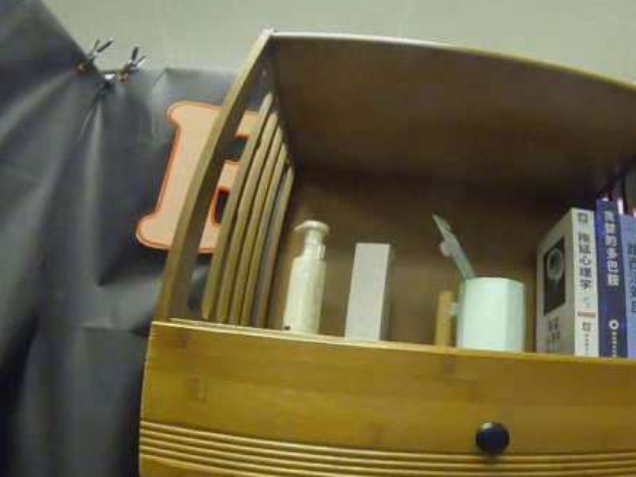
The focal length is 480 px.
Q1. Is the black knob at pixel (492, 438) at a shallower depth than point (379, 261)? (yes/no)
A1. yes

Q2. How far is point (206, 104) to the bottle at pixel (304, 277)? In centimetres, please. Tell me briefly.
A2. Best guess: 55cm.

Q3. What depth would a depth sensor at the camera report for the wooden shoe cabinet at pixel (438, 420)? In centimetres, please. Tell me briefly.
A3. Roughly 30cm from the viewpoint.

